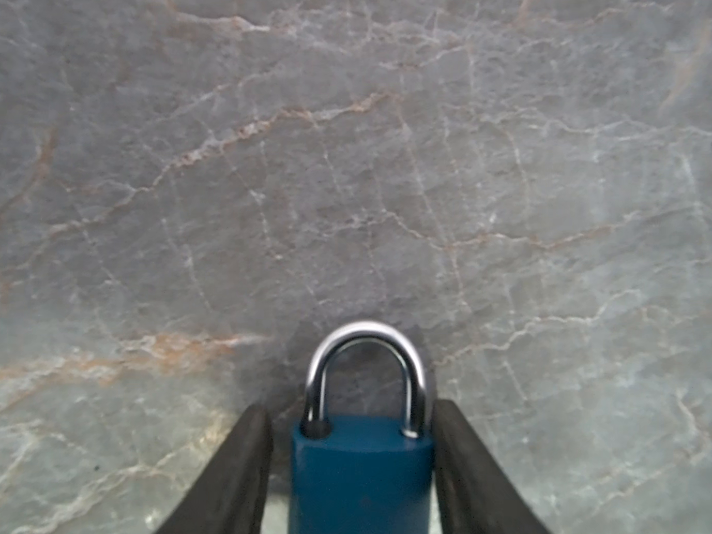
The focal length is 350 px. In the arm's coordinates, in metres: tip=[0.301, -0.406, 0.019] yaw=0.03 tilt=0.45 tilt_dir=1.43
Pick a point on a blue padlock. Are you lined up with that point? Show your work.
Blue padlock: pixel (360, 474)
Going straight down, the gripper lands at: (341, 428)
Offset right in the picture ≈ 0.003 m
Offset up in the picture ≈ -0.004 m
Picture right, in the arm's axes = (cos(yaw), sin(yaw)) = (cos(0.03), sin(0.03)) = (1.000, 0.030)
Picture up, in the arm's axes = (-sin(yaw), cos(yaw)) = (-0.030, 1.000)
Move = offset right * picture right + offset up * picture up = 0.003 * (1.000, 0.030) + (-0.004) * (-0.030, 1.000) = (0.003, -0.004) m
Goal = tip + move = (0.301, -0.406) + (0.003, -0.004) = (0.304, -0.410) m
Distance to move = sqrt(0.003^2 + (-0.004)^2) = 0.005 m
Lined up (within 0.02 m)? 0.005 < 0.02, so yes
